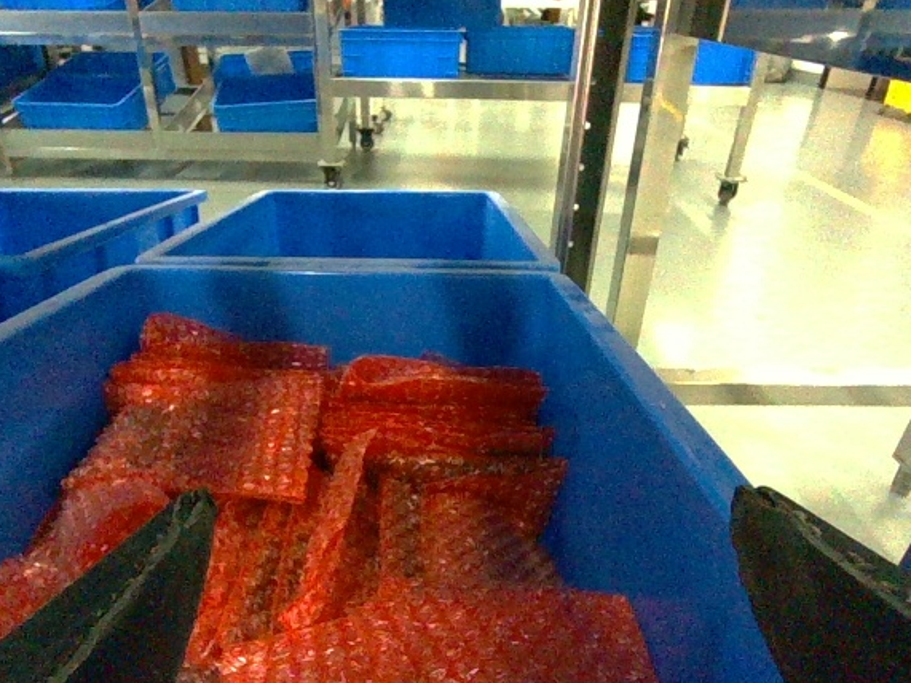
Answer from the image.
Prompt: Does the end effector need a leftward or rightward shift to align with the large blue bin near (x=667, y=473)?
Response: right

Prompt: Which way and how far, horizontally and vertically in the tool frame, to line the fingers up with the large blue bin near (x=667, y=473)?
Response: right by 3.4 inches; down by 3.4 inches

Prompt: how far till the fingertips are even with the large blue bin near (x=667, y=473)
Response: about 4.6 inches

